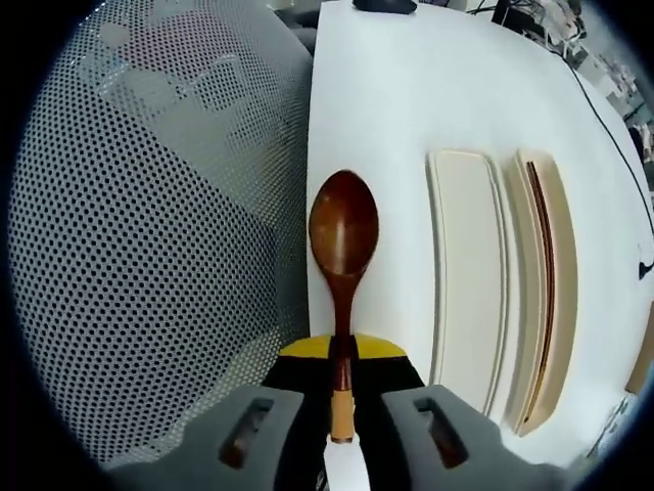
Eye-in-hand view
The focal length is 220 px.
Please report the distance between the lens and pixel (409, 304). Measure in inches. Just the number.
4.8
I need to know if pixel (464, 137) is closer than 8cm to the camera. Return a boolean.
false
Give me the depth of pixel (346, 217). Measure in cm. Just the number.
12.5
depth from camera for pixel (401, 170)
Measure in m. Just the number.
0.137
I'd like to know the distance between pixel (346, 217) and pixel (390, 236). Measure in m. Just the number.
0.030
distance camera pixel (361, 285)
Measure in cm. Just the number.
12.8
